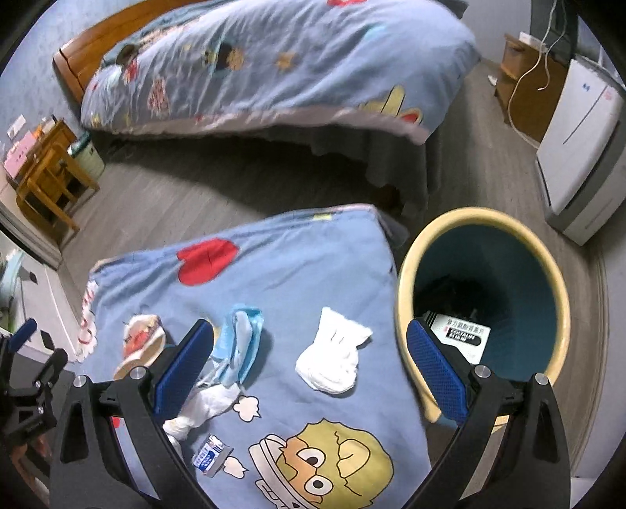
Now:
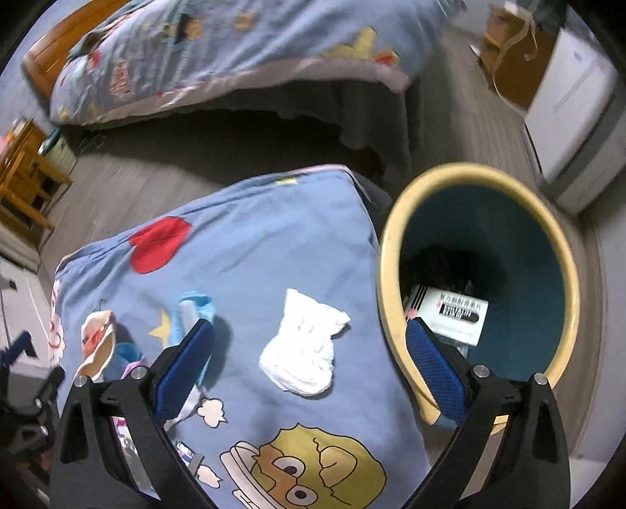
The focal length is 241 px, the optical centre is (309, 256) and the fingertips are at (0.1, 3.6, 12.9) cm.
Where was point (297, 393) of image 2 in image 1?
[326, 391]
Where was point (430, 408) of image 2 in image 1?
[433, 408]
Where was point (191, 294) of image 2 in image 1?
[242, 306]
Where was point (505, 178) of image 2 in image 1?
[510, 219]
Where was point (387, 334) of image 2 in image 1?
[401, 345]
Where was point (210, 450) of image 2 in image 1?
[241, 442]
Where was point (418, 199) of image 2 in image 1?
[433, 236]
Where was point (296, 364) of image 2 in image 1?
[327, 367]
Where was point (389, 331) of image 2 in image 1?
[402, 342]
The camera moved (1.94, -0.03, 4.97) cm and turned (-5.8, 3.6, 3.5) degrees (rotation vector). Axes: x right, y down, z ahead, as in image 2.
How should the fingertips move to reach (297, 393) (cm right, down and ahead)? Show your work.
Match in image 1: (326, 391)
Lens distortion: too large to triangulate
Depth by eye ≈ 16.8 cm
Right of the camera ≈ -1.0 cm
Down from the camera ≈ 10.8 cm
From the fingertips = (right, down, depth) − fingertips = (-1.0, 10.8, 16.8) − (0.1, 3.6, 12.9) = (-1.1, 7.2, 3.9) cm
Is that point where the fingertips would close? no
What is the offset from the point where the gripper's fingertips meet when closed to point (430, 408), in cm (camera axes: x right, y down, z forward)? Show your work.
Match in image 1: (433, 408)
Lens distortion: significant, but it mostly cancels in the depth
Corrected for the turn = (433, 408) rotated by (5.8, -3.6, -3.5) degrees = (416, 365)
Disparity in y = 365 − 408 = -43 px
Pixels from centre = 365 − 256 = 109 px
Depth = (focal length × move down − pixels from centre × move ahead) ÷ disparity = (241 × (-0.03) − 109 × 4.97) ÷ (-43) = (-7.23 − 541.73) ÷ (-43) = -548.96 ÷ (-43) = 12.8 cm
Right of the camera ≈ 8.5 cm
Down from the camera ≈ 10.7 cm
From the fingertips = (right, down, depth) − fingertips = (8.5, 10.7, 12.8) − (0.1, 3.6, 12.9) = (8.4, 7.1, -0.1) cm
Is that point where the fingertips would close? no
